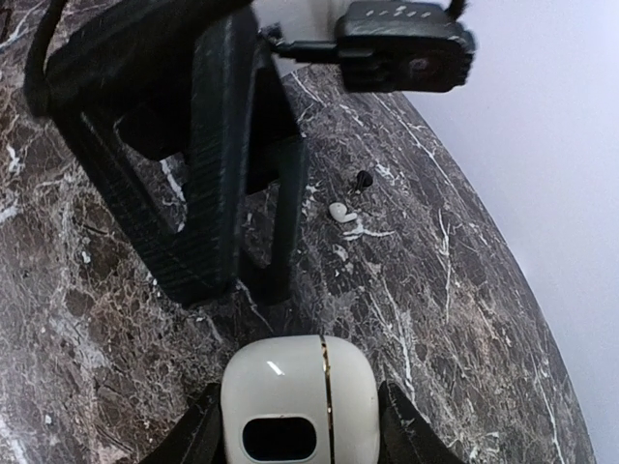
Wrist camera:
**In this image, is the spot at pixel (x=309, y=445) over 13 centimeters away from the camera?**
no

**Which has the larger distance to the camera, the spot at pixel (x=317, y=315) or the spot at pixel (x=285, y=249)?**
the spot at pixel (x=317, y=315)

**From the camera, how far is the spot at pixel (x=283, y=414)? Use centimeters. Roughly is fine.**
around 8 centimeters

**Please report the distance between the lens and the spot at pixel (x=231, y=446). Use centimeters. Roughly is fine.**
around 7 centimeters

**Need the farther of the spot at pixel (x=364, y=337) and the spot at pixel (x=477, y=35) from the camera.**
the spot at pixel (x=477, y=35)

